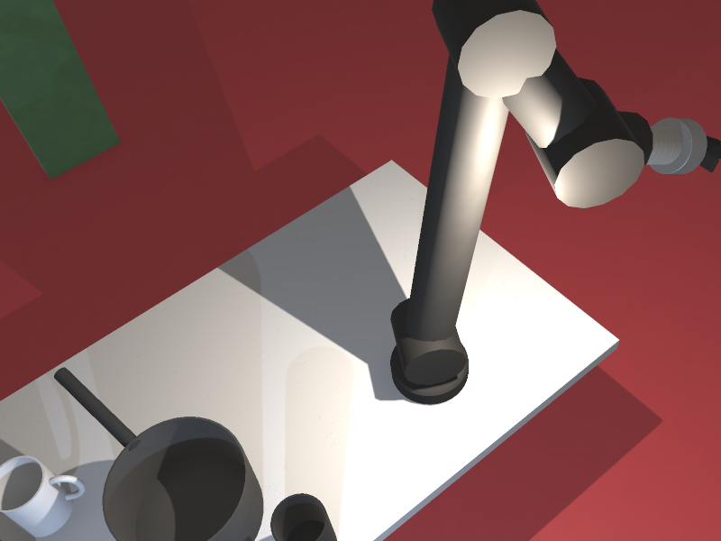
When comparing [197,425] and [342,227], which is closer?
[197,425]

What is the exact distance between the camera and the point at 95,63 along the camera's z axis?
3.225 meters

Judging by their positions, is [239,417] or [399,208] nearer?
[239,417]

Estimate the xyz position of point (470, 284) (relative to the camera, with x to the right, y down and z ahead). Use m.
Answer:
(0.194, 0.025, 1.294)

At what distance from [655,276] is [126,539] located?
170.6 centimetres

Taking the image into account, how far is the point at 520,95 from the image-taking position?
2.379 feet

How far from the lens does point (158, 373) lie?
49.24 inches

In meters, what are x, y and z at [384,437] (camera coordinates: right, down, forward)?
(0.037, 0.256, 1.129)

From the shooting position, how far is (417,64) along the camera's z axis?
2958 mm

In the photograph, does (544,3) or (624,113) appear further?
(544,3)

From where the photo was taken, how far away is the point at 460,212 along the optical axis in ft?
2.834

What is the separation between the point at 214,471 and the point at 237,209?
5.041 feet

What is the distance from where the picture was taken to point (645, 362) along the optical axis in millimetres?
2006

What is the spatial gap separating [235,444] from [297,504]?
12.5 centimetres

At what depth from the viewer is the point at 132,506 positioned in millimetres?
1078

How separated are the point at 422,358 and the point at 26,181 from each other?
7.313 feet

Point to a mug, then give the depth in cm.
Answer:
(45, 501), 104.7 cm

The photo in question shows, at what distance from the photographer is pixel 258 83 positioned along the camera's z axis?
2999 millimetres
